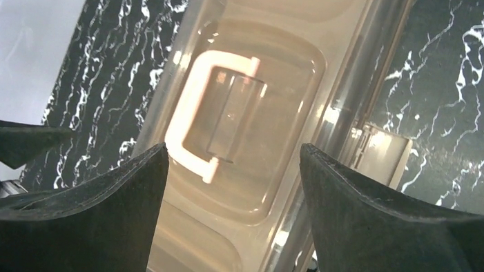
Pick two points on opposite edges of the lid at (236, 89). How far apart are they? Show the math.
Physical size ≈ 18.7 cm
Edge pixels: (167, 63), (349, 133)
Size in the image = √((349 − 167)² + (133 − 63)²) = 195 px
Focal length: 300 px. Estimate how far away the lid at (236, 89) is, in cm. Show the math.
Depth = focal length × physical size / size in the image = 300 × 18.7 / 195 = 28.8 cm
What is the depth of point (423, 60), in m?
0.408
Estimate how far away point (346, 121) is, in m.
0.246
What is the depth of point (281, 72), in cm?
26.1
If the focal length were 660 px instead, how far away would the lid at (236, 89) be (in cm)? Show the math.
Depth = focal length × physical size / size in the image = 660 × 18.7 / 195 = 63.3 cm
